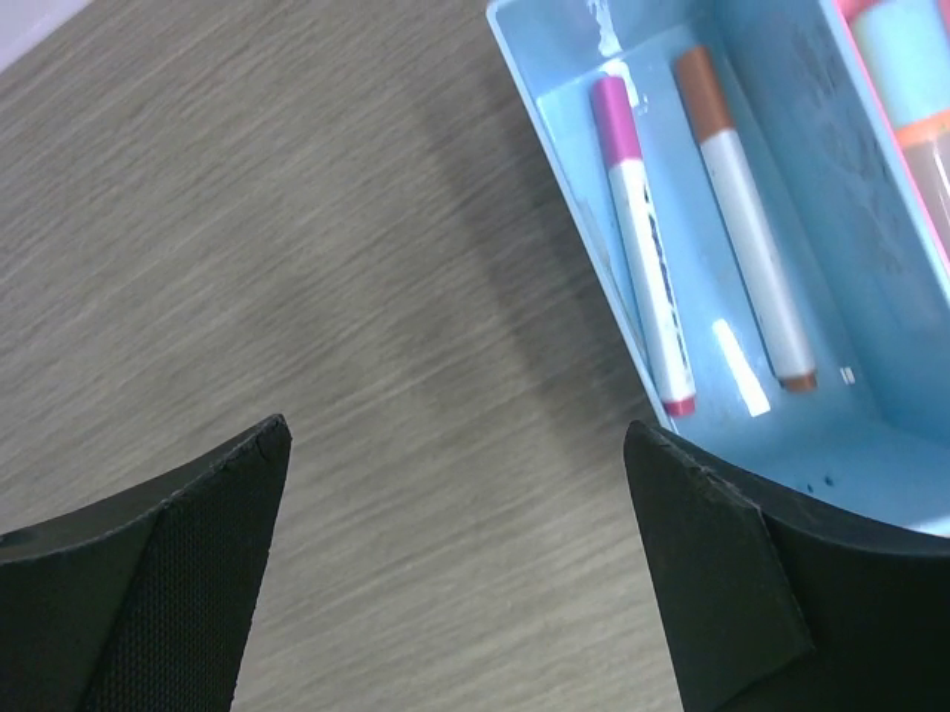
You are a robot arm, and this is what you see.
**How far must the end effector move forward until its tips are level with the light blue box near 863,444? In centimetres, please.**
The light blue box near 863,444: 1.9 centimetres.

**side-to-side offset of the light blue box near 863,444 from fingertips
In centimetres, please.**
13.3 centimetres right, approximately.

